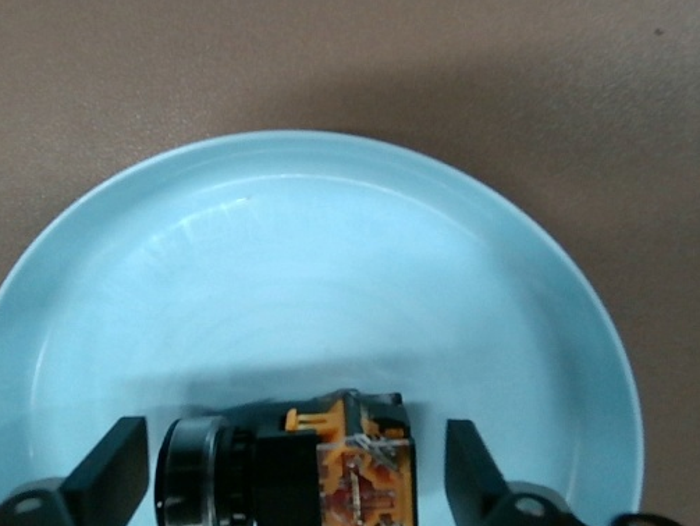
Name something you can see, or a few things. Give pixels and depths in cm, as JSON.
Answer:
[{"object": "orange switch", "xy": [340, 479], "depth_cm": 13.9}, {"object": "light blue plate", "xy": [299, 258], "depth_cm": 14.6}]

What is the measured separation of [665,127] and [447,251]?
2.72 inches

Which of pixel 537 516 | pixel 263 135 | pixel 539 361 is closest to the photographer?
pixel 537 516

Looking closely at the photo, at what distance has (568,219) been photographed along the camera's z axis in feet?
0.501

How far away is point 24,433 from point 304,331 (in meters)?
0.089

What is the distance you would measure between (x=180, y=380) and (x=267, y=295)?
37 millimetres

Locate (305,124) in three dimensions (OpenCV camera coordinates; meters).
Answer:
(-0.012, -0.038, 0.147)

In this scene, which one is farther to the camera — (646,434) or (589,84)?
(646,434)

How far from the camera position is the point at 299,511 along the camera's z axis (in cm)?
13.7

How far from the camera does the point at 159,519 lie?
0.446 ft

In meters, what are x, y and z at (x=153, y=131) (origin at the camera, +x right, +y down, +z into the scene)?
(-0.055, -0.037, 0.148)

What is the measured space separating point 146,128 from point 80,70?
0.079 ft

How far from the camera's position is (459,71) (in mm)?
144

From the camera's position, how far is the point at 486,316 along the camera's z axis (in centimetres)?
14.8

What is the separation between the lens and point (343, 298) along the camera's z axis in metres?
0.149

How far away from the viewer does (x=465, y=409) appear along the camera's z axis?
155 millimetres

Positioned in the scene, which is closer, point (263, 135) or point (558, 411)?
point (263, 135)

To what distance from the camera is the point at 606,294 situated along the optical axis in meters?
0.157
